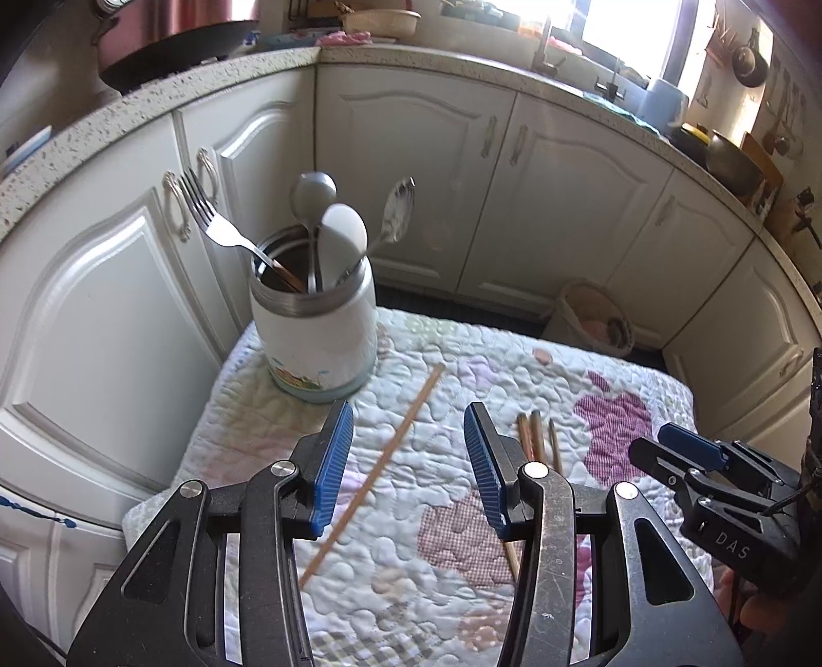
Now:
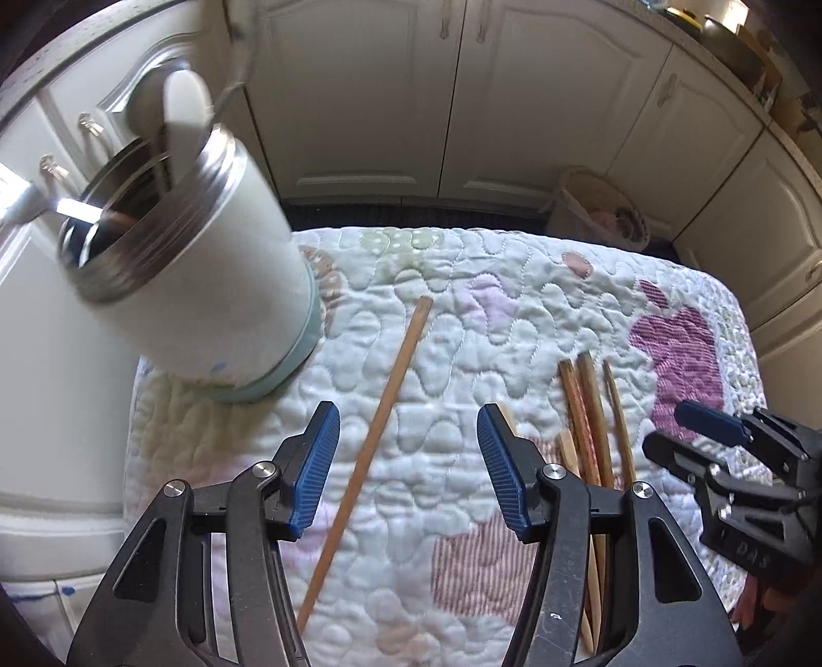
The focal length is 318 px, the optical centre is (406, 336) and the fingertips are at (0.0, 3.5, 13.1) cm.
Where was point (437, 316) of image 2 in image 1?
[445, 375]
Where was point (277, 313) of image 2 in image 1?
[357, 352]
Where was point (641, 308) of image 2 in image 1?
[586, 389]
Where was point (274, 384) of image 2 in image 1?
[340, 395]
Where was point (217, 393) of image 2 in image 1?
[304, 391]
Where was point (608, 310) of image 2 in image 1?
[559, 388]
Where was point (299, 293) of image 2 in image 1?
[370, 345]
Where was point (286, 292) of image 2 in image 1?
[365, 342]
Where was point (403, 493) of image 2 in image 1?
[410, 474]
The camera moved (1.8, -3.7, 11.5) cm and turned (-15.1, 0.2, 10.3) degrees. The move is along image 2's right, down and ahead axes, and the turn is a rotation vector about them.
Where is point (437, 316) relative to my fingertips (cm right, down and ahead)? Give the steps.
Same point in image 1: (445, 375)
Lens distortion: small
Without the rotation = (445, 375) rotated by (15.1, -0.2, -10.3) degrees = (443, 284)
Disparity in y = 284 - 316 = -32 px
Pixels from centre = 284 - 336 = -52 px
Depth = (focal length * move down - pixels from centre * move ahead) / disparity = (318 * (-3.7) - (-52) * 11.5) / (-32) = (-1176.6 - (-598)) / (-32) = -578.6 / (-32) = 18.1 cm
Right of the camera = (x - centre x) * depth / focal length = (437 - 406) * 18.1 / 318 = 1.8 cm
Down from the camera = (y - centre y) * depth / focal length = (316 - 336) * 18.1 / 318 = -1.1 cm
Offset = (right, down, depth) - fingertips = (1.8, -1.1, 18.1) - (0.0, 3.5, 13.1) = (1.8, -4.6, 5.0) cm
Between the fingers? no
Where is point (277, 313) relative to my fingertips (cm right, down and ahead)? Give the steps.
Same point in image 1: (357, 352)
Lens distortion: too large to triangulate
Estimated depth ≈ 13.4 cm
Right of the camera ≈ -5.8 cm
Down from the camera ≈ -1.0 cm
Offset = (right, down, depth) - fingertips = (-5.8, -1.0, 13.4) - (0.0, 3.5, 13.1) = (-5.8, -4.5, 0.3) cm
Between the fingers? no
